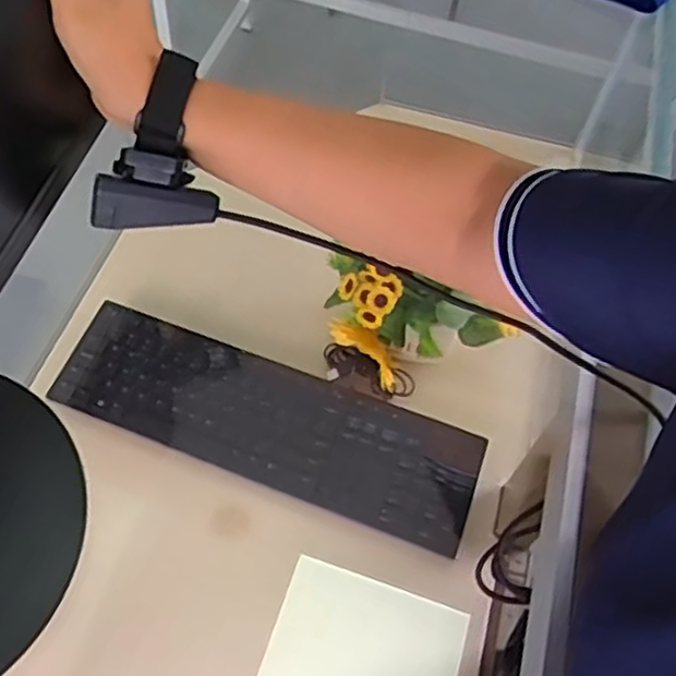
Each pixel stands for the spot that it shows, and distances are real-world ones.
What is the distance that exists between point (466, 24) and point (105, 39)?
1608mm

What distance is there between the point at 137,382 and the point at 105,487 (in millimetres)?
113

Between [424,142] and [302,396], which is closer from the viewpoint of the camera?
[424,142]

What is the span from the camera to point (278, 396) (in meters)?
0.776

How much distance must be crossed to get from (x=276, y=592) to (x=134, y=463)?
18.6 centimetres

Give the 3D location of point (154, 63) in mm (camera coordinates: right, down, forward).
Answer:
(-102, -152, 403)

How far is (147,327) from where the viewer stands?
0.812 metres

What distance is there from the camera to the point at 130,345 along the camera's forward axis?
0.800m

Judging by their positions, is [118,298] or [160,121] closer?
[160,121]

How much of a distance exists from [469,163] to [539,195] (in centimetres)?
6.3

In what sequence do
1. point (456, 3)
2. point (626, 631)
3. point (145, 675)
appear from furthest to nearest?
point (456, 3)
point (145, 675)
point (626, 631)

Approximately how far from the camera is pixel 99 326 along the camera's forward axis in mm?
807

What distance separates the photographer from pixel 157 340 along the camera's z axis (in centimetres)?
80.5

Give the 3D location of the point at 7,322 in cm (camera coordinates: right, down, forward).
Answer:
(-37.9, -1.8, 84.9)

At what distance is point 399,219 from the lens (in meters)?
0.423

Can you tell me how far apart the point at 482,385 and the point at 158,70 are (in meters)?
0.482

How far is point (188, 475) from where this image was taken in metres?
0.745

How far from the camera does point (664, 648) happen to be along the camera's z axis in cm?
26.1

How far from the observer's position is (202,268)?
0.784 meters

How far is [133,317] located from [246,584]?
12.02 inches

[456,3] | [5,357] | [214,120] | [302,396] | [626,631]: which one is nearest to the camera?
[626,631]

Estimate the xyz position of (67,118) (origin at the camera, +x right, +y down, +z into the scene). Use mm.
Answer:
(-166, -134, 448)

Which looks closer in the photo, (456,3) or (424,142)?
(424,142)
